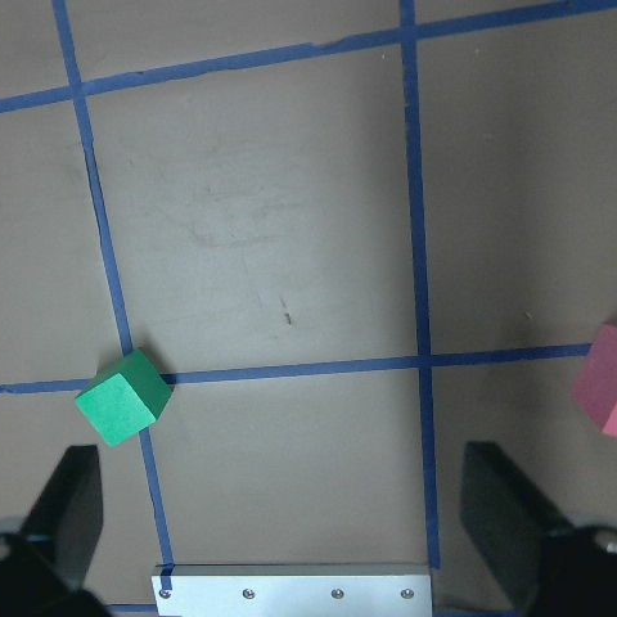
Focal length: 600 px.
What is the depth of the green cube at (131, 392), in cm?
47.1
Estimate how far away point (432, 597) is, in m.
0.527
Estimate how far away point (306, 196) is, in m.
0.444
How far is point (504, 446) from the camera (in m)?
0.480
